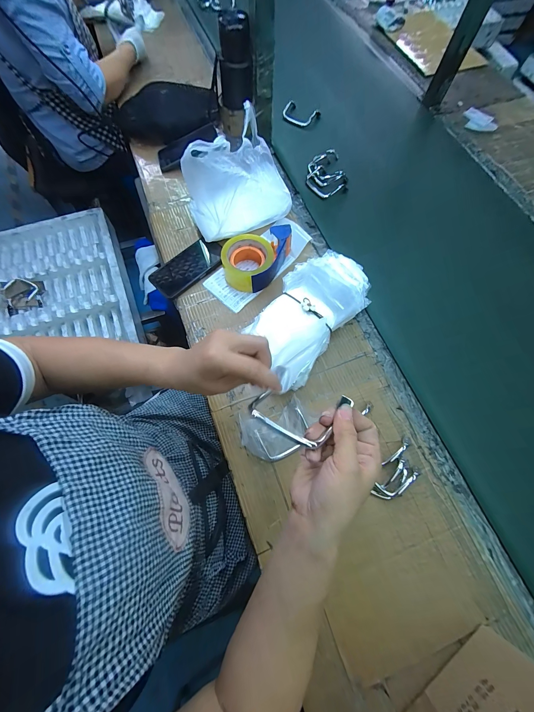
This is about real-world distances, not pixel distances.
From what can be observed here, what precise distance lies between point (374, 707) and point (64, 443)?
502mm

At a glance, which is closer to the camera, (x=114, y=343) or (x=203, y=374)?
(x=203, y=374)

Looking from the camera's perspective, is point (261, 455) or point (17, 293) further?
point (17, 293)

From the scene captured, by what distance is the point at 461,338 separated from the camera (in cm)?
63.2

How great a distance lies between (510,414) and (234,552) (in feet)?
2.033

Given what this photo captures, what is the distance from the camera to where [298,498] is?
253mm

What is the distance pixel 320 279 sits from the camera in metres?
0.466

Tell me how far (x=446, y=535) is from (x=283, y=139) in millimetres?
1008

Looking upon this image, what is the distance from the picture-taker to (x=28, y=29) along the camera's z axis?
22.96 inches

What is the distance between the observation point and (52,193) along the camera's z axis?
3.312ft

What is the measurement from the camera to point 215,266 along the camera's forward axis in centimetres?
56.8

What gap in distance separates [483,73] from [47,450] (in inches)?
56.84

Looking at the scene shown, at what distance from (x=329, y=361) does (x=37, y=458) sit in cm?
43.1

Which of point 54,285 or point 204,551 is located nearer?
point 204,551

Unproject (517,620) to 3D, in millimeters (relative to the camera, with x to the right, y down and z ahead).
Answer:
(352, 373, 377)

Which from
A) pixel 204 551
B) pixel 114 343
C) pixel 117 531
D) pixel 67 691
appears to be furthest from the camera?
pixel 204 551

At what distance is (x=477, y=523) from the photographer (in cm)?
41.8

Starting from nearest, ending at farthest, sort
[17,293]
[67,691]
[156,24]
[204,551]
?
1. [67,691]
2. [204,551]
3. [17,293]
4. [156,24]

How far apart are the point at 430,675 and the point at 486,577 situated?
14.9cm

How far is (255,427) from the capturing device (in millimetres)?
442

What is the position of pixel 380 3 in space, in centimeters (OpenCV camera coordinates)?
(40.4, -125.5, 95.3)

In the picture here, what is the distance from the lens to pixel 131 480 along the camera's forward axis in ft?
0.854

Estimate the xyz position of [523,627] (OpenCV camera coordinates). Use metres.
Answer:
(0.358, 0.380, 0.373)
